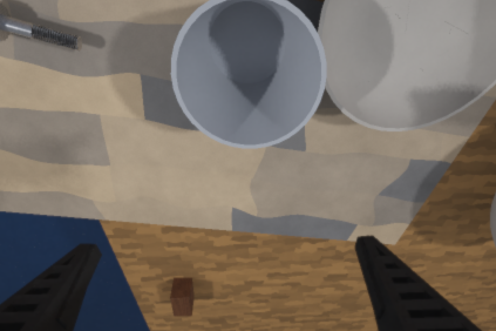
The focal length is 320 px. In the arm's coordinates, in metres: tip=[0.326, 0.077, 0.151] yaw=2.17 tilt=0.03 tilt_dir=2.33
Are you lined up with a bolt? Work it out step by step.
Bolt: pixel (2, 25)
Spot straight below the gripper: (235, 44)
Offset right in the image ~ -0.155 m
Offset up in the image ~ 0.020 m
Image right, in the arm's axes = (cos(yaw), sin(yaw)) = (cos(2.17), sin(2.17)) = (-0.564, 0.826)
Image up, in the arm's axes = (-sin(yaw), cos(yaw)) = (-0.826, -0.564)
Move = offset right * image right + offset up * image up = -0.155 * (-0.564, 0.826) + 0.020 * (-0.826, -0.564) = (0.071, -0.139) m
Target = tip + move = (0.326, 0.077) + (0.071, -0.139) = (0.397, -0.062) m
Distance to move = sqrt(0.071**2 + (-0.139)**2) = 0.156 m
Lined up (within 0.02 m)? 0.156 >= 0.02, so no
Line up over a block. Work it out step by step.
Block: pixel (182, 296)
Spot straight below the gripper: (235, 44)
Offset right in the image ~ -0.094 m
Offset up in the image ~ -0.301 m
Image right, in the arm's axes = (cos(yaw), sin(yaw)) = (cos(2.17), sin(2.17)) = (-0.564, 0.826)
Image up, in the arm's axes = (-sin(yaw), cos(yaw)) = (-0.826, -0.564)
Move = offset right * image right + offset up * image up = -0.094 * (-0.564, 0.826) + (-0.301) * (-0.826, -0.564) = (0.302, 0.092) m
Target = tip + move = (0.326, 0.077) + (0.302, 0.092) = (0.628, 0.169) m
Distance to move = sqrt(0.302**2 + 0.092**2) = 0.316 m
Lined up before the move (within 0.02 m)? 0.316 >= 0.02, so no
